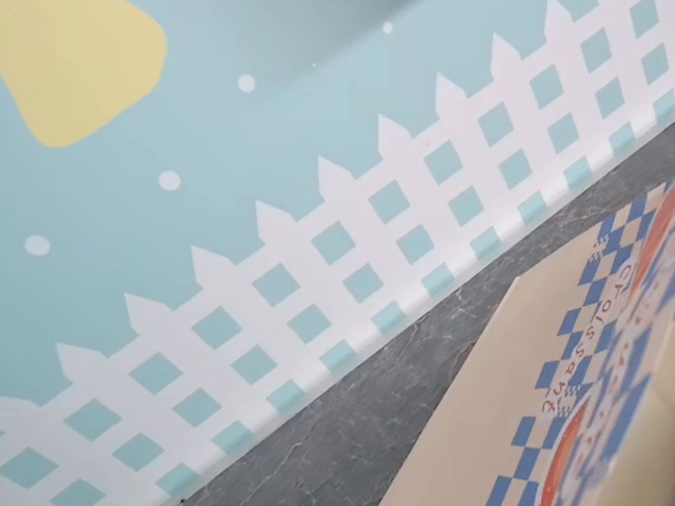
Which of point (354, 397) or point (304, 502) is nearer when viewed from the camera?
point (304, 502)

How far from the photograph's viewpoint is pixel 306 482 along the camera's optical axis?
0.536 m

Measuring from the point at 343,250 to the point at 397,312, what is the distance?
0.087m

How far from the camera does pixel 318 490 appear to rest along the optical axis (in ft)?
1.716

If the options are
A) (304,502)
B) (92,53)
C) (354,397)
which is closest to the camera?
(92,53)

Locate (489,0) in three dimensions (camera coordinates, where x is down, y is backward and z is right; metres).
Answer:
(-0.198, -0.531, 0.130)

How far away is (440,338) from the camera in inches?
21.98

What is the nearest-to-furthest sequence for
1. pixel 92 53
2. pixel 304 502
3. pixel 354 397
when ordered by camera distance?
pixel 92 53
pixel 304 502
pixel 354 397

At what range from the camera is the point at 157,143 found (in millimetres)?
520

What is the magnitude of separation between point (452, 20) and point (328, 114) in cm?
12.5

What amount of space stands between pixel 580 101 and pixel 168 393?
454 millimetres

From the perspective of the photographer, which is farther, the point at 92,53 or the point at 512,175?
the point at 512,175

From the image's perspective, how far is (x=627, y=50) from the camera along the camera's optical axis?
581 millimetres

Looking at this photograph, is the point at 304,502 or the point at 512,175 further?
the point at 512,175

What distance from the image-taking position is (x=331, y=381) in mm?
647

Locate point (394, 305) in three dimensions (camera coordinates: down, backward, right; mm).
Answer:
(49, -630, 60)

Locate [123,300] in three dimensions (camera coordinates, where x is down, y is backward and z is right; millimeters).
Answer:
(37, -561, -156)

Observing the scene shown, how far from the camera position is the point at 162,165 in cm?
52.7

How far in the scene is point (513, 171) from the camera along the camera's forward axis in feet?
1.986

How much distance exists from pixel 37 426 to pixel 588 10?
572 mm

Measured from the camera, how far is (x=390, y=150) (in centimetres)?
56.4

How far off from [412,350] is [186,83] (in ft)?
0.861

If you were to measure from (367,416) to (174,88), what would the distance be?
276 mm
